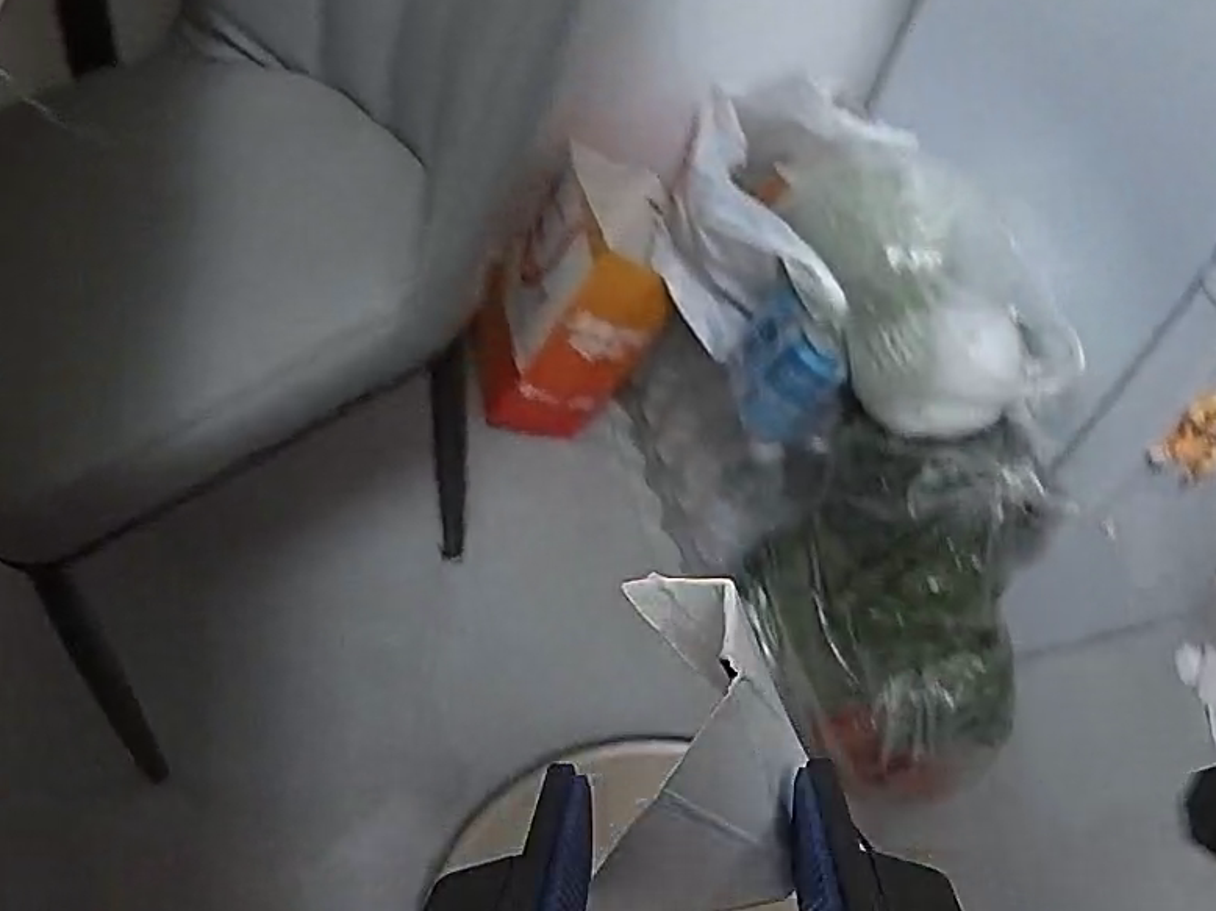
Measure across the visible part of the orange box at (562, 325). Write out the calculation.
Physical size ≈ 33.7 cm
Endpoints: (500, 425), (654, 177)
Apparent size = √((654 − 500)² + (425 − 177)²) = 292 px
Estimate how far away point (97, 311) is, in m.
0.533
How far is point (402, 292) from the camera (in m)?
0.609
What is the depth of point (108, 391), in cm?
50.6
